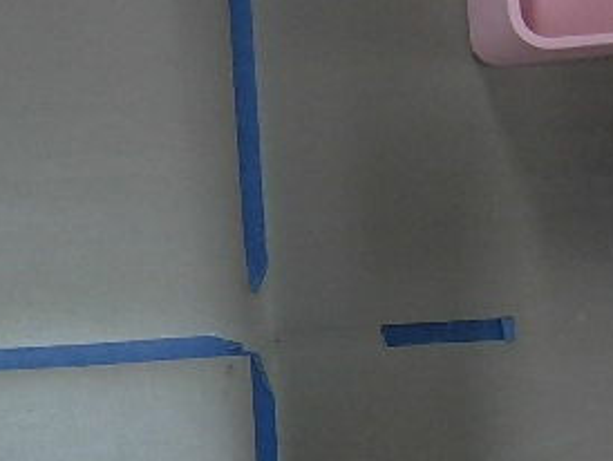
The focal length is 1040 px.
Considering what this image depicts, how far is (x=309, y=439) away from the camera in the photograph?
475 mm

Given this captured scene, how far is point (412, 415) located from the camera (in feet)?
1.57

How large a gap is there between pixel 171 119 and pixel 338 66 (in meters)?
0.08

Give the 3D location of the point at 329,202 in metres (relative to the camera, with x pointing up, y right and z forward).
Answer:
(0.013, 0.011, 0.475)

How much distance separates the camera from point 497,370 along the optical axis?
0.48 m

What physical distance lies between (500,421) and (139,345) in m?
0.17

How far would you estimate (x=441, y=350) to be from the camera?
0.48 meters

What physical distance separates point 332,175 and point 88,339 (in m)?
0.13

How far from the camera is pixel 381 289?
0.48 m

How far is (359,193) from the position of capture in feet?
1.56

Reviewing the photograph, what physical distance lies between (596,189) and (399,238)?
3.64 inches

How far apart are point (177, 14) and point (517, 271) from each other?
0.19 m

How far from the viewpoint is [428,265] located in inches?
18.81

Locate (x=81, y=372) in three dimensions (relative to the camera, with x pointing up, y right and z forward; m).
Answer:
(-0.065, -0.103, 0.469)

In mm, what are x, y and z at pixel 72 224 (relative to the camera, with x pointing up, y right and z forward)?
(3, -106, 468)

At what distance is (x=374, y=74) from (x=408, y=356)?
0.13 meters

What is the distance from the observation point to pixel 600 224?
0.48 meters

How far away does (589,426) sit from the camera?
0.48 m
